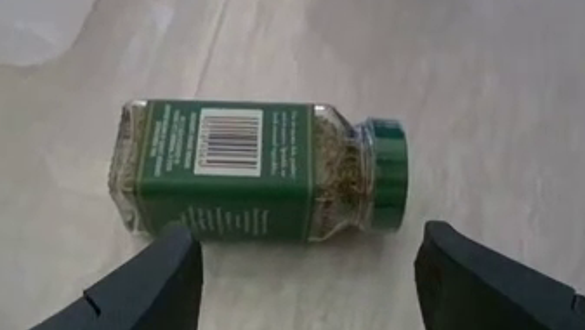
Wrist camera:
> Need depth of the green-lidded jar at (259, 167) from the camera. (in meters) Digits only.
0.199
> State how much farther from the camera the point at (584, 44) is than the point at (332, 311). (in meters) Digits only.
0.083
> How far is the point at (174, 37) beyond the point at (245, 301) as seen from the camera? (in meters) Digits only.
0.069
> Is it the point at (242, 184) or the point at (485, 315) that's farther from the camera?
point at (242, 184)
